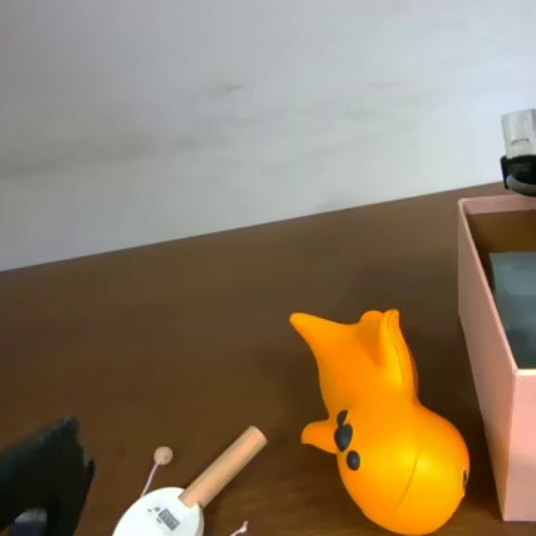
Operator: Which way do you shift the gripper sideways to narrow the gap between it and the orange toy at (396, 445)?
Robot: right
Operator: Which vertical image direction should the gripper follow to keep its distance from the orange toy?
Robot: up
